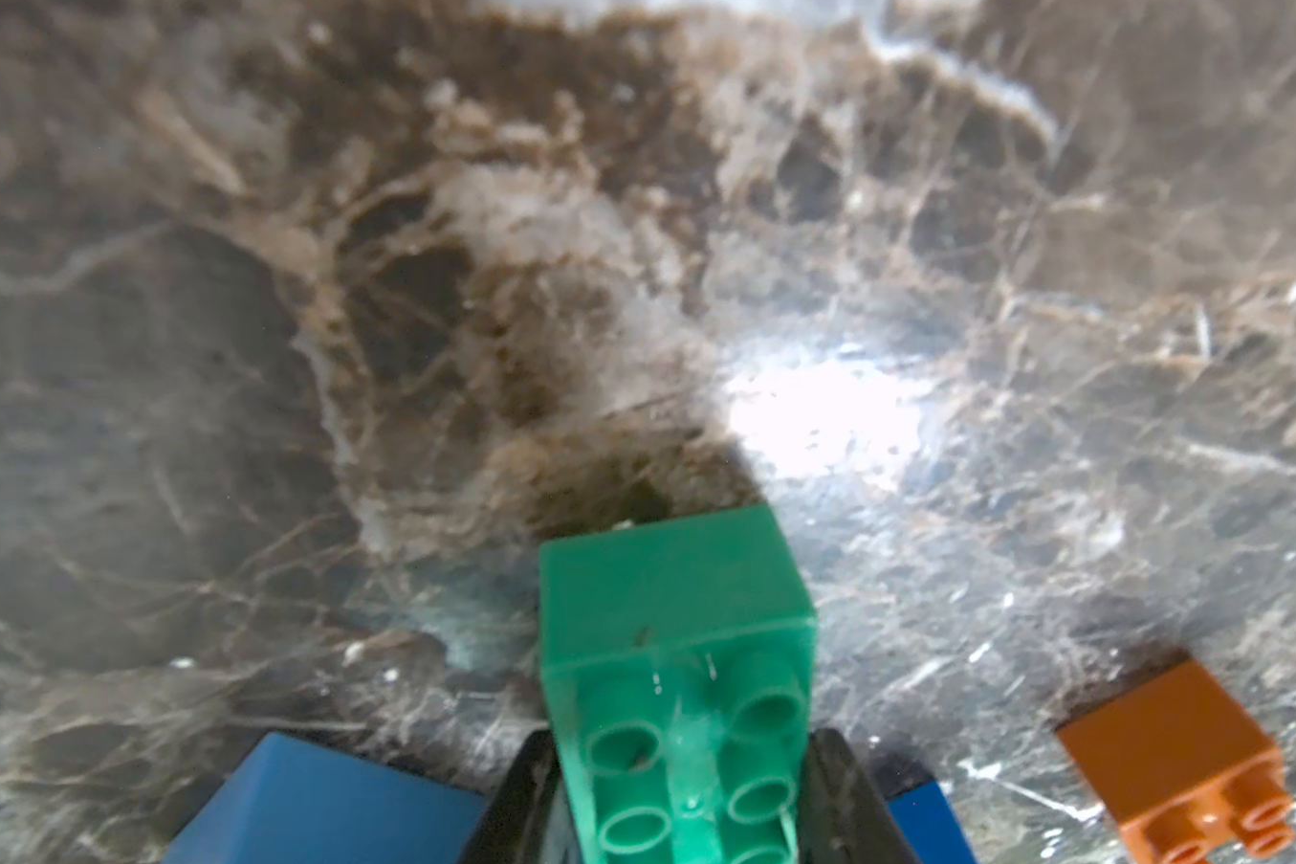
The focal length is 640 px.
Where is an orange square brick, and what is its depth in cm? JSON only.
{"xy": [1177, 756], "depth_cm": 12.3}
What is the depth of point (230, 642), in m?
0.083
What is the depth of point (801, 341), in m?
0.077
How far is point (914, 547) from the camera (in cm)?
9.9
